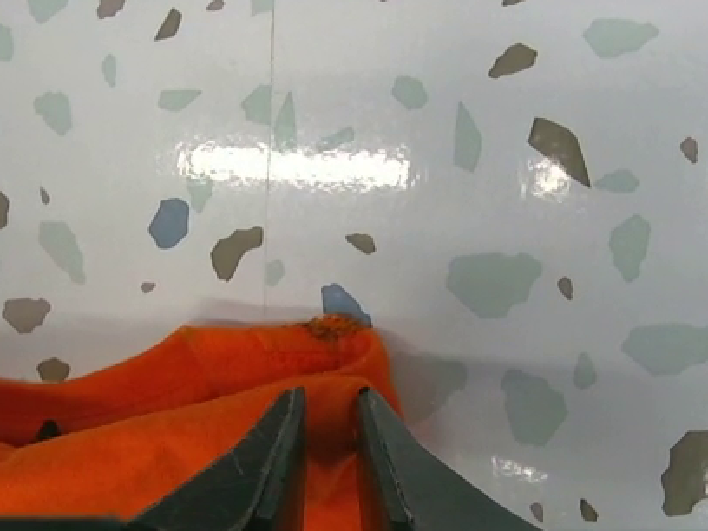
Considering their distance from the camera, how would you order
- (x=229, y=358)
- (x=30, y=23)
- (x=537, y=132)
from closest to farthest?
(x=537, y=132) → (x=229, y=358) → (x=30, y=23)

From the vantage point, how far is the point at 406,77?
0.544ft

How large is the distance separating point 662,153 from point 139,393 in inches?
5.94

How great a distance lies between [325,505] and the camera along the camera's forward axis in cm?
16.6

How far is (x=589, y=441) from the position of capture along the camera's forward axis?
0.527 ft

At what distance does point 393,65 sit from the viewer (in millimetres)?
167

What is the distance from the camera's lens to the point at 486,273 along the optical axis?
16.4 centimetres

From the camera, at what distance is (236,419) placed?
157 millimetres

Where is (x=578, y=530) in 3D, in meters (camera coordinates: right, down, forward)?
(0.055, 0.065, 0.163)

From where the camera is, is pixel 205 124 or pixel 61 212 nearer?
pixel 205 124

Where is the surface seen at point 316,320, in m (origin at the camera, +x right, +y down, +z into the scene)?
(-0.010, 0.014, 0.177)

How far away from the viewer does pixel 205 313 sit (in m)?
0.193

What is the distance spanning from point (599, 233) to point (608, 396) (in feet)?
0.124

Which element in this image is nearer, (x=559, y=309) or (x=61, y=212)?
(x=559, y=309)

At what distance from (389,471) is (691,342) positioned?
8.9cm

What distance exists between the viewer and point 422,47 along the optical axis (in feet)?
0.537

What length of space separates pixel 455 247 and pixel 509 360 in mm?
30

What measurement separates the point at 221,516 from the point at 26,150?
0.169 m

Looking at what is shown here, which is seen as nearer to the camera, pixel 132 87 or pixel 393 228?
pixel 393 228

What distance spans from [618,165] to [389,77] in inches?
2.22

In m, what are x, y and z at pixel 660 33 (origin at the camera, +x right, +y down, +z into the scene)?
(0.063, -0.048, 0.146)

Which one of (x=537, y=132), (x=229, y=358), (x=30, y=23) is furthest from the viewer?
(x=30, y=23)

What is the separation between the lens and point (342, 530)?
16.6 cm
